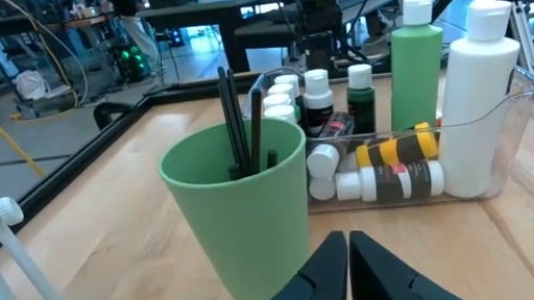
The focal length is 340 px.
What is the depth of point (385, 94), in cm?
59.4
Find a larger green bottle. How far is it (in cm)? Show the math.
Location: (417, 38)
Opposite edges: (392, 63), (439, 63)
Span in the image = 439 − 392 = 47 px
Physical span ≈ 4.8 cm
Distance = focal length × physical span ÷ span in the image = 340 × 4.8 ÷ 47 = 34.7 cm
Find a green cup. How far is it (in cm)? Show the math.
Location: (245, 213)
Opposite edges: (197, 237), (305, 175)
Span in the image = √((305 − 197)² + (237 − 175)²) = 125 px
Physical span ≈ 7.2 cm
Distance = focal length × physical span ÷ span in the image = 340 × 7.2 ÷ 125 = 19.6 cm
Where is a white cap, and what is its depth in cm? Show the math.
Location: (421, 9)
Opposite edges: (404, 10), (431, 10)
Span in the image = 431 − 404 = 27 px
Physical span ≈ 2.6 cm
Distance = focal length × physical span ÷ span in the image = 340 × 2.6 ÷ 27 = 32.7 cm
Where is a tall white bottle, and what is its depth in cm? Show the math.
Location: (482, 53)
Opposite edges: (445, 89), (500, 101)
Span in the image = √((500 − 445)² + (101 − 89)²) = 56 px
Physical span ≈ 4.4 cm
Distance = focal length × physical span ÷ span in the image = 340 × 4.4 ÷ 56 = 26.7 cm
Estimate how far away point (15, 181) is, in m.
2.52
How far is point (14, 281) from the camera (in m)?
0.31
